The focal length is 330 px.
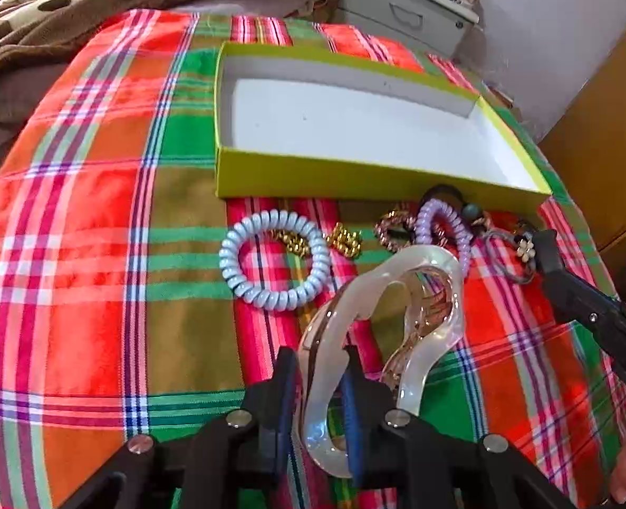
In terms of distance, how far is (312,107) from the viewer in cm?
24.3

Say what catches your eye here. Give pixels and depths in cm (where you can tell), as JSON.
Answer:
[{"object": "pale blue coil hair tie", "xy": [275, 258]}, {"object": "brown blanket", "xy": [5, 41]}, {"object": "empty yellow-green box", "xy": [363, 173], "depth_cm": 17.9}, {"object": "plaid cloth", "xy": [84, 252], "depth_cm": 13.4}]

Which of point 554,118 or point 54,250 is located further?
point 554,118

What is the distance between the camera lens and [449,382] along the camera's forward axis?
5.85 inches

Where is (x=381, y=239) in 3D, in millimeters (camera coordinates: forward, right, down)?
(190, 40, -9)

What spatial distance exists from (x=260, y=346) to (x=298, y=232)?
0.062 metres

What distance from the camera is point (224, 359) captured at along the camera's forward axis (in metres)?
0.131

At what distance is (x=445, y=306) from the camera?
115 millimetres

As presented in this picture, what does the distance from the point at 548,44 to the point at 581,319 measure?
4.767 feet

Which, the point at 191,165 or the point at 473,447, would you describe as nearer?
the point at 473,447

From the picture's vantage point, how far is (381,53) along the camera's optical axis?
0.348 m

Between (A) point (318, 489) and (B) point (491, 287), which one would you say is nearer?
(A) point (318, 489)

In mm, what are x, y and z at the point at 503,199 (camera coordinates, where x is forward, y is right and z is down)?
(230, 156, -47)

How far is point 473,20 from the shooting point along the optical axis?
2.181 feet

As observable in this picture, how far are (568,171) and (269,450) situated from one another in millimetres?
1407

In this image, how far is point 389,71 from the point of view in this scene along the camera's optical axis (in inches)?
10.90

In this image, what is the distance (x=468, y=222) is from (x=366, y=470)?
0.196 meters

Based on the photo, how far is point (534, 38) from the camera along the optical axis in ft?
2.916
